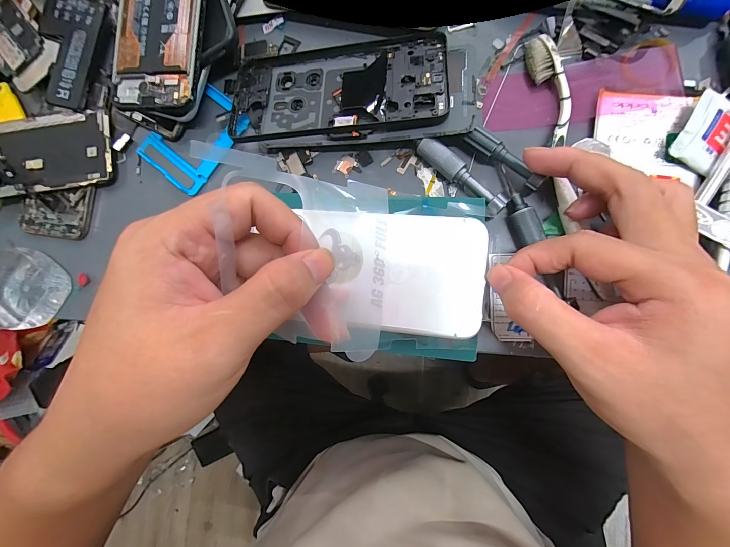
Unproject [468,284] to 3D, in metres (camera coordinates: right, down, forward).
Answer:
(0.065, 0.007, 0.202)

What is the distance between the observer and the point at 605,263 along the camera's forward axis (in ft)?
0.523

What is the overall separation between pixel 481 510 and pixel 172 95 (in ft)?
1.440

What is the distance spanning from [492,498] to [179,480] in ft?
3.583

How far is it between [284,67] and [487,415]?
486mm

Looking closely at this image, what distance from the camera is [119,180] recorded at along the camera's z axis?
286 mm

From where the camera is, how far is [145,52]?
0.248m

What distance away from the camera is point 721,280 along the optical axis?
137mm

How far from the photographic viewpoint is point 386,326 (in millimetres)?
182

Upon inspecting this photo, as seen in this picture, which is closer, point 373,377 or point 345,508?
point 345,508

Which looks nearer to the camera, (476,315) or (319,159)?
(476,315)

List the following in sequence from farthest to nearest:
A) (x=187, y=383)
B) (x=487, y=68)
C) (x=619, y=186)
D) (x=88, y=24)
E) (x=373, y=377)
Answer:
(x=373, y=377), (x=88, y=24), (x=487, y=68), (x=619, y=186), (x=187, y=383)

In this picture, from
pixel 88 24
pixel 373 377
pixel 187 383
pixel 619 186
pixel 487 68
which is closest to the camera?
pixel 187 383

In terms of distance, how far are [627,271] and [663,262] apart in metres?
0.013

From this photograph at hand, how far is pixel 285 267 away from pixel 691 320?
0.558ft

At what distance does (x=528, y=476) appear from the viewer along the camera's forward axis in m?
0.410

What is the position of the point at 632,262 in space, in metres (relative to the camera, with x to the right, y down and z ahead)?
(0.125, -0.005, 0.152)

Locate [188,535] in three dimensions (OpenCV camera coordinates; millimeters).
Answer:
(-545, 812, 1003)

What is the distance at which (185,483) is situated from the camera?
1.016 metres

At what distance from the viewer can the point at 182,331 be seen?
121 mm

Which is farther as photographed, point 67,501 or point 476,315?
point 476,315

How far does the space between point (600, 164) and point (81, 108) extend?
39.6 centimetres

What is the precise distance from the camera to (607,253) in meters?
0.159
